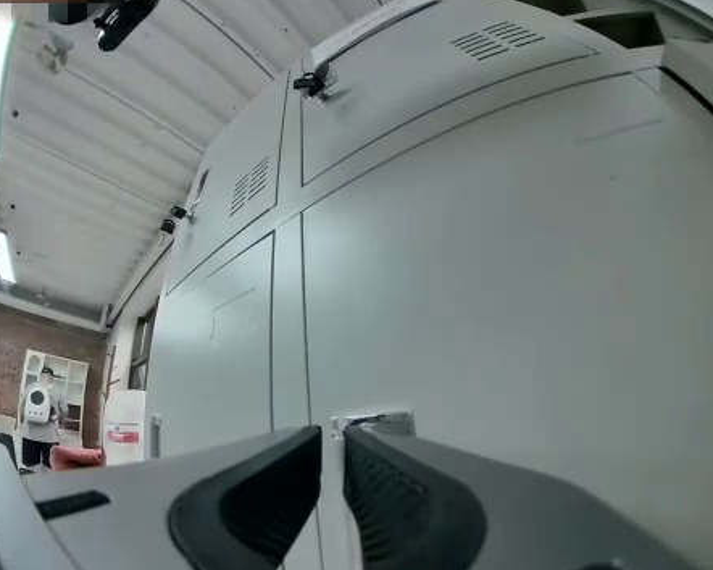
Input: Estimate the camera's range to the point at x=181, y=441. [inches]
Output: 6.9
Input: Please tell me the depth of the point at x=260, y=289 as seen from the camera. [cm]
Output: 18.3
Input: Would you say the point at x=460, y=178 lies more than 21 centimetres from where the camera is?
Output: No
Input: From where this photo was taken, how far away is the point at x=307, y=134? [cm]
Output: 23.8
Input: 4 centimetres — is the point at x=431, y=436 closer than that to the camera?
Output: No
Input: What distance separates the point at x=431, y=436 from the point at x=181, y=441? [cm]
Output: 24.1
